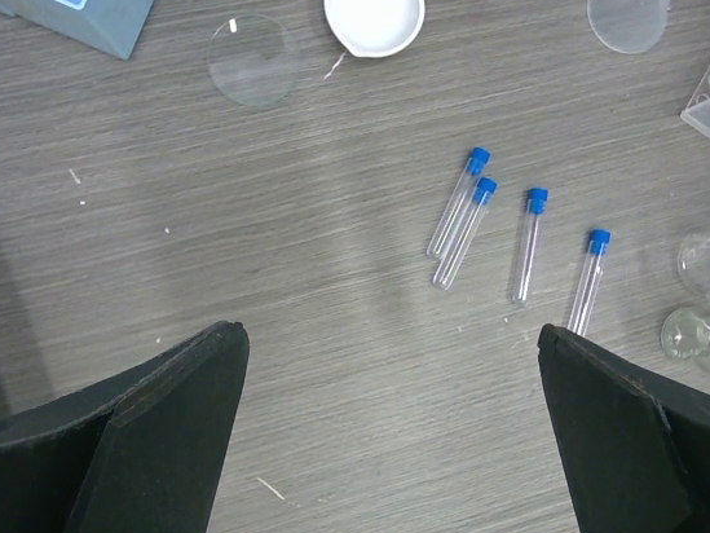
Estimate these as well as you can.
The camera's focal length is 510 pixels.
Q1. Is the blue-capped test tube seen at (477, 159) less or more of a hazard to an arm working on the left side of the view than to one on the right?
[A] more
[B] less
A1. [B] less

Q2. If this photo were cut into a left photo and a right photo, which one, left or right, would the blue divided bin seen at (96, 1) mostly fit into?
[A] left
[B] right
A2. [A] left

